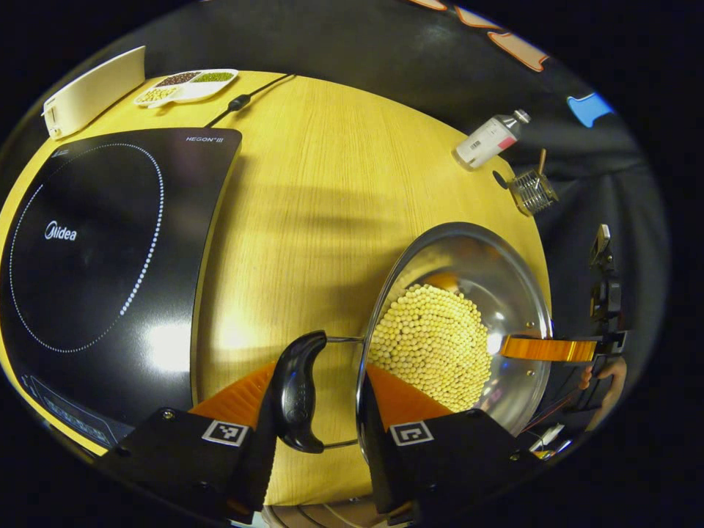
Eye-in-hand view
How much more distant than the spot at pixel 320,210 is the white bottle @ 488,140 (millimeters)? A rough figure will do. Format: JSON
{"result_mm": 64}
Work out how far the wooden table @ 305,191 is from the camera's viewpoint. Use millimeters. A rough figure will do. Format: JSON
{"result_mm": 216}
Determine whether the steel pot @ 496,286 or the spot at pixel 195,168 is closer to the camera. Format: JSON
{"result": "spot at pixel 195,168"}
Distance from camera: which is greater, the spot at pixel 506,345 or the spot at pixel 329,395? Format: JSON
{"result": "spot at pixel 506,345"}
At what distance from the camera does the spot at pixel 236,234 appear (millimeters)? A rough figure will do. Format: JSON
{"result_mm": 178}
What's the camera depth reading for the spot at pixel 337,414 (millimeters)? A rough figure will do. Format: JSON
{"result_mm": 168}
Find the real distance, not the image one, between the steel pot @ 496,286 and the wooden table @ 305,191. Use millimeters. A rough figure will do. Format: JSON
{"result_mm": 244}
Between the spot at pixel 506,345 and the spot at pixel 337,414, what's the distance (millimeters)? A rough figure will do. Format: JSON
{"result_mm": 230}
